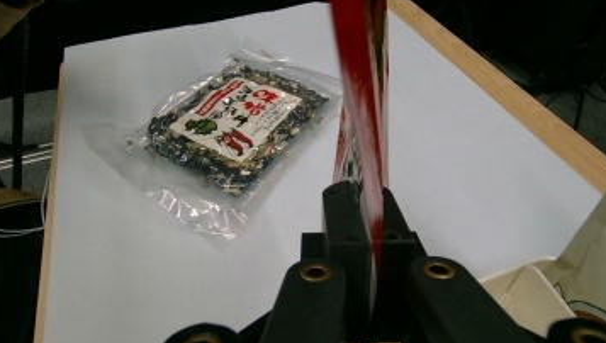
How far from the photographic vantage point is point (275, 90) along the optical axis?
0.454 metres

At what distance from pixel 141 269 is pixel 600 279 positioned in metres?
0.336

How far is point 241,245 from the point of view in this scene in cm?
32.7

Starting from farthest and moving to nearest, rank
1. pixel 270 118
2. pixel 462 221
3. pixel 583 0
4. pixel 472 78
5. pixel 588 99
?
pixel 588 99, pixel 583 0, pixel 472 78, pixel 270 118, pixel 462 221

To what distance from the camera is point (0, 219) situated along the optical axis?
0.435 meters

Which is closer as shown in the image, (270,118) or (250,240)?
(250,240)

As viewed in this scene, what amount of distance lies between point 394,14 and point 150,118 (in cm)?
41.9

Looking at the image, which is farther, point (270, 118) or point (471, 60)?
point (471, 60)

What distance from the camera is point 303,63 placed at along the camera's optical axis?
518mm

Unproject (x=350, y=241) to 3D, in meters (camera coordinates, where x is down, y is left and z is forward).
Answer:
(0.015, -0.010, 0.078)

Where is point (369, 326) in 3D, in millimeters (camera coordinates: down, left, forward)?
(34, -15, 79)

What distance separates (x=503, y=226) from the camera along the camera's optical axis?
0.328 metres

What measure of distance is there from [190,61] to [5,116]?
147.1 cm

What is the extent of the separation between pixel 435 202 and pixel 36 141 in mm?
1599

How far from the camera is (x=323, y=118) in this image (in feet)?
1.384

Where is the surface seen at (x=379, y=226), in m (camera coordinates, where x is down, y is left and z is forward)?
(0.012, -0.017, 0.079)

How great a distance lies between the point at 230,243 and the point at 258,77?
0.774 ft

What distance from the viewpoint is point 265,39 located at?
0.562m

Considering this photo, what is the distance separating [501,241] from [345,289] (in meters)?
0.306

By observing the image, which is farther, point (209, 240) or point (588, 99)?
point (588, 99)

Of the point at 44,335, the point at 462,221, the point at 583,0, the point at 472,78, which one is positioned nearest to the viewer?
the point at 44,335

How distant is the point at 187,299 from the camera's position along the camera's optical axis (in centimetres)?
29.6

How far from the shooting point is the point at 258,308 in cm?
28.8
